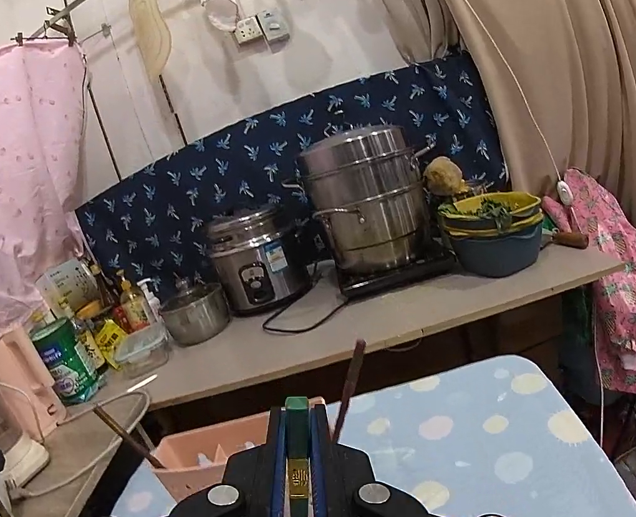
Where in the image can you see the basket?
[196,461]

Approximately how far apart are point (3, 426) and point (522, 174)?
1.51 metres

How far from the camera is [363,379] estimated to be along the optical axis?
2.616 feet

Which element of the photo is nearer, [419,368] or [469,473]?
[469,473]

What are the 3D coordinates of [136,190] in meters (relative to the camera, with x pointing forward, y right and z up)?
(1.192, -0.601, 0.248)

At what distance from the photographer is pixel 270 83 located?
1.23 meters

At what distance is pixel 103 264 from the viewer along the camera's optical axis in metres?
1.26

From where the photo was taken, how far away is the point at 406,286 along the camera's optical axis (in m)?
0.88

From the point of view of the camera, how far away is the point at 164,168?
46.19 inches

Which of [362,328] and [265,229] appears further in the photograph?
[265,229]

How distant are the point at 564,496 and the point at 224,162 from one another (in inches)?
46.34

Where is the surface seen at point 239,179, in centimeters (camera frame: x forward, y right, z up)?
(118.7, -24.2, 25.4)

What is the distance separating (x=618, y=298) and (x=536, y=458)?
604 millimetres

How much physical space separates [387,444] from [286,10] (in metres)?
1.34

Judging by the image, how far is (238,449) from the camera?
368mm

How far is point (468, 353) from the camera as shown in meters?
0.82

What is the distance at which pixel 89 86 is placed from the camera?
1187 millimetres

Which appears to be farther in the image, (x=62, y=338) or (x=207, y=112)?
(x=207, y=112)
